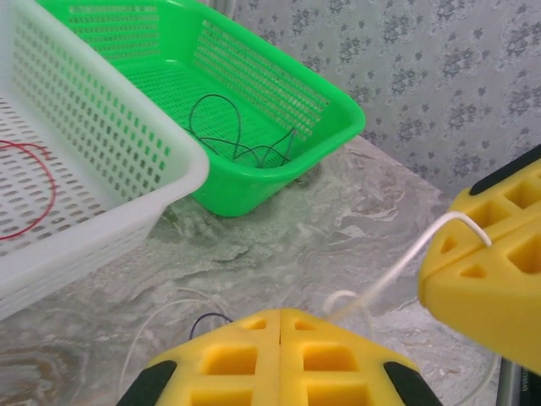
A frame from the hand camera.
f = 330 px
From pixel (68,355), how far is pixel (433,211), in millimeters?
about 477 millimeters

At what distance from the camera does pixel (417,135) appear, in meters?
about 0.604 meters

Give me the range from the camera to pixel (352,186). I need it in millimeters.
about 476 millimeters

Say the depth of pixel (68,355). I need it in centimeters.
about 22.5 centimeters

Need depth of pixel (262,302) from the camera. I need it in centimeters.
about 30.1 centimeters

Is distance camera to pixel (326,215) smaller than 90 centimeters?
yep

